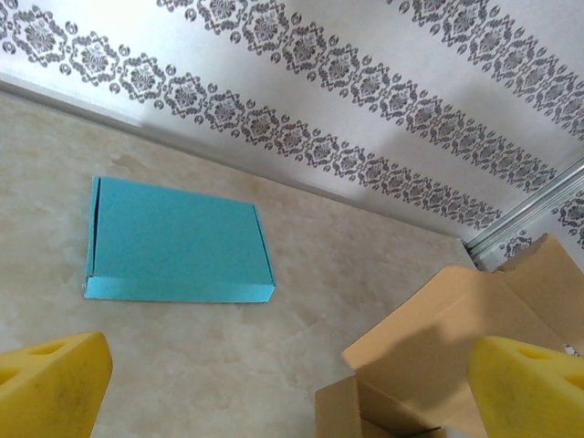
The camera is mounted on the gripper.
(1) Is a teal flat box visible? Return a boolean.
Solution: True
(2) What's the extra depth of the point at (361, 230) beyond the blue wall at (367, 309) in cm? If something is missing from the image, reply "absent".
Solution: absent
